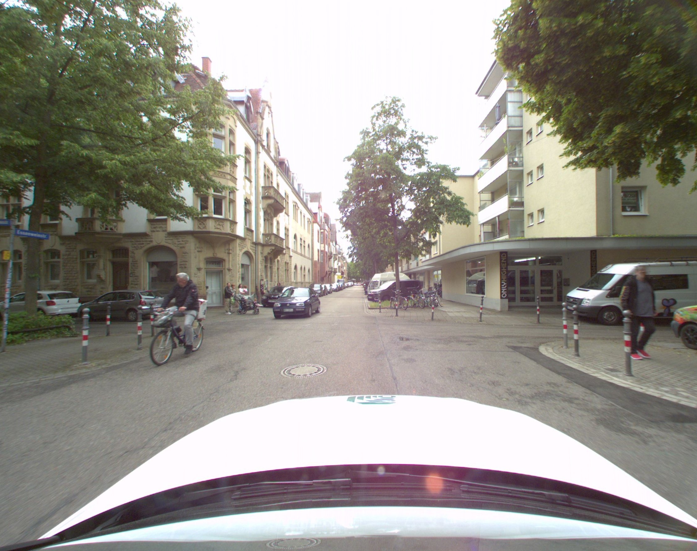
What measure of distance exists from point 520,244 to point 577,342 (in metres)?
6.93

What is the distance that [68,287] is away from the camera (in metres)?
19.9

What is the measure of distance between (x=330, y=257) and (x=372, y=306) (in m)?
55.9

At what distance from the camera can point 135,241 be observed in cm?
1889

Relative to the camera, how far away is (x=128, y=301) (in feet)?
48.2

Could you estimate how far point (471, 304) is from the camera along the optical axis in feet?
58.5

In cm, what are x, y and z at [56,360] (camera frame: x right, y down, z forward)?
(-568, 166, 623)

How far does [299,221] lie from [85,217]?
73.2ft

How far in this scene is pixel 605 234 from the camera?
1282 centimetres

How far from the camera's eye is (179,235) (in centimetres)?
1829

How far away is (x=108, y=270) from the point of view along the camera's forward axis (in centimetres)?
1940

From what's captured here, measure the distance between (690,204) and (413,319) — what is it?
14.7 m

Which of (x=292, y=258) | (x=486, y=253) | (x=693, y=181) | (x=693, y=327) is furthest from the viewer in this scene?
(x=292, y=258)

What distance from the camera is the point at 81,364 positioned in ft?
19.5

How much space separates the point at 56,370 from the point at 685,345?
42.0 feet

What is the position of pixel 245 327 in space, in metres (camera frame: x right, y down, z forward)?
(-3.51, 1.78, 10.58)

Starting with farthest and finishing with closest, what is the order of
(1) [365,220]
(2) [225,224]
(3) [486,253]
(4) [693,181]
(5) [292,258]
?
(5) [292,258], (1) [365,220], (2) [225,224], (3) [486,253], (4) [693,181]

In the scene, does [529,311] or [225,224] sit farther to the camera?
[225,224]

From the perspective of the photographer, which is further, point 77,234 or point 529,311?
point 77,234

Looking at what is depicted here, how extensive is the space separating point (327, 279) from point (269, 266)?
143 feet

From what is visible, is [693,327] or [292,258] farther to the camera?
[292,258]

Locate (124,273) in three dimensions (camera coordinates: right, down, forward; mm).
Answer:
(-14417, -104, 20473)

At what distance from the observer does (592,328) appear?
9.56 meters
